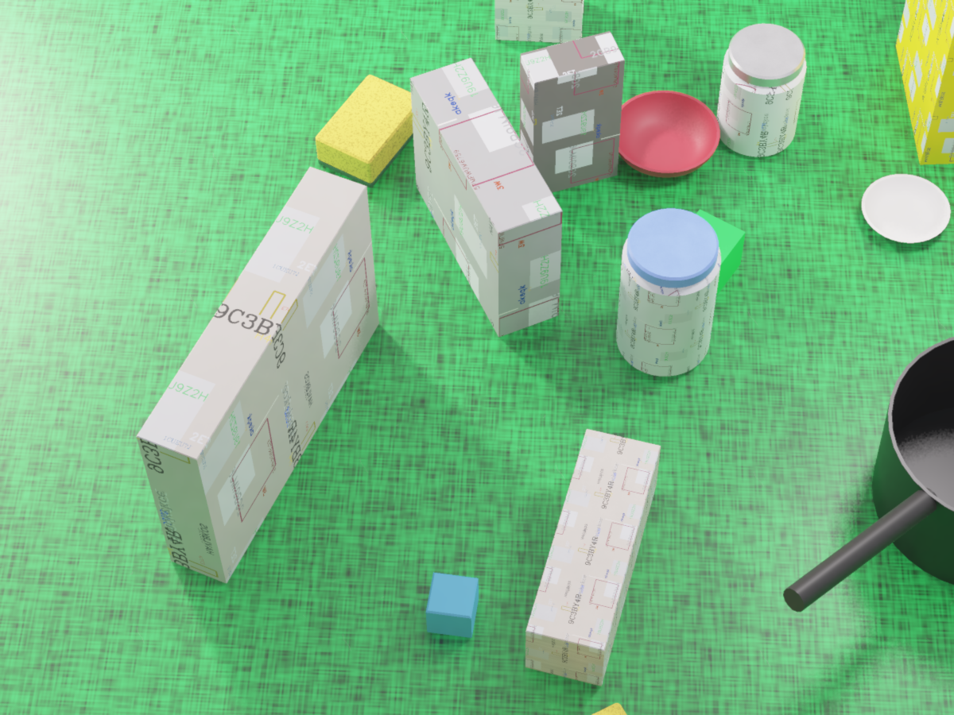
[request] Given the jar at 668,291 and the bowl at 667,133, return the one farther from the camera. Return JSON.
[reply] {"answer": "bowl"}
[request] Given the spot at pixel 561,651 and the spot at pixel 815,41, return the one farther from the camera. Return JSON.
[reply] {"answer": "spot at pixel 815,41"}
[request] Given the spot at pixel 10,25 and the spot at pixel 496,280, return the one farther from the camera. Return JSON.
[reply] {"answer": "spot at pixel 10,25"}
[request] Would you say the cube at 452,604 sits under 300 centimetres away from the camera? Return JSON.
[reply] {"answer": true}
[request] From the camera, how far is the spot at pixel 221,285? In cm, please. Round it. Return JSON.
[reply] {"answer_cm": 197}
